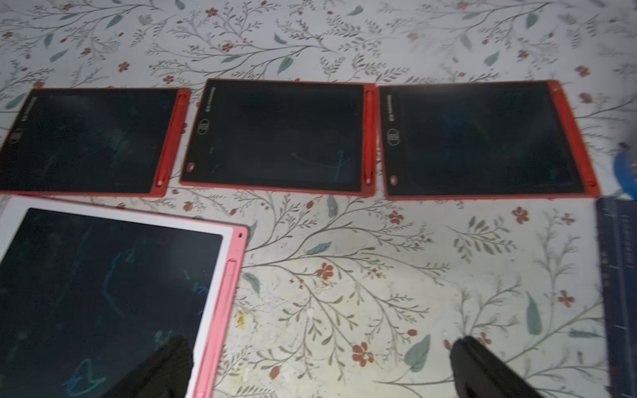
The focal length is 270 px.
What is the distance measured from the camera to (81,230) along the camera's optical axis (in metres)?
0.291

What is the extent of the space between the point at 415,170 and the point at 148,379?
0.896 ft

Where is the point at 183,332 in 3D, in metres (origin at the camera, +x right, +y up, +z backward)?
(-0.124, -0.115, -0.250)

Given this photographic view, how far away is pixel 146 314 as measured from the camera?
0.257 metres

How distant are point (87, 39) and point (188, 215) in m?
0.316

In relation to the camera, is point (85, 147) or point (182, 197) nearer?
point (182, 197)

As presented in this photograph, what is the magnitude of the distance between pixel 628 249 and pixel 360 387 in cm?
27.6

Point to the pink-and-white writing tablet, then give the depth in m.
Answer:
(91, 287), 0.270 m

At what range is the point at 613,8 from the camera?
14.06 inches

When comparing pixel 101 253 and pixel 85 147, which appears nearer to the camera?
pixel 101 253

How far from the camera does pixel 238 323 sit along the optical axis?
0.833 feet

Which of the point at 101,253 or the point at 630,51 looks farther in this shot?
the point at 630,51

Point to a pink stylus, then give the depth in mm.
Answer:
(219, 329), 251 mm

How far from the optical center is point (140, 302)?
26.1cm

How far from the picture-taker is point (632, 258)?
0.238 metres

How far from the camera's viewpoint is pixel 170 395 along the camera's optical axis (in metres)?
0.084

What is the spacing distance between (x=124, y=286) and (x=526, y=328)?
1.239 ft

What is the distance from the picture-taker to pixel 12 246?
291 mm

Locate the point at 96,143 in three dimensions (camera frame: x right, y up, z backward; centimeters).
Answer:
(-26.5, 6.2, -32.8)
